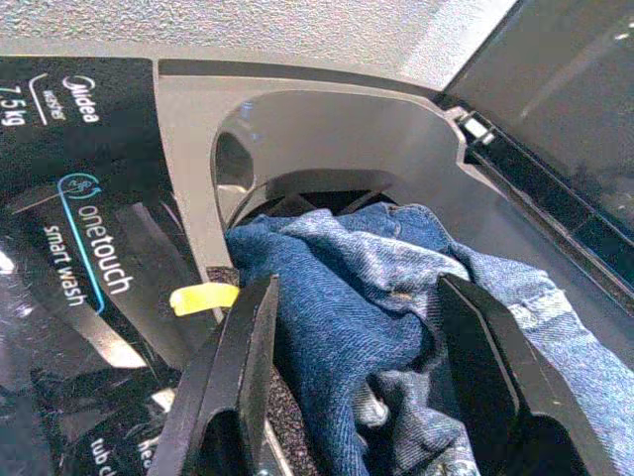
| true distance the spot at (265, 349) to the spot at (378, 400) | 4 cm |
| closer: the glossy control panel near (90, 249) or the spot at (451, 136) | the glossy control panel near (90, 249) |
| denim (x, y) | (347, 249) |
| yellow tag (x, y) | (203, 296) |
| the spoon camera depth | not in view |
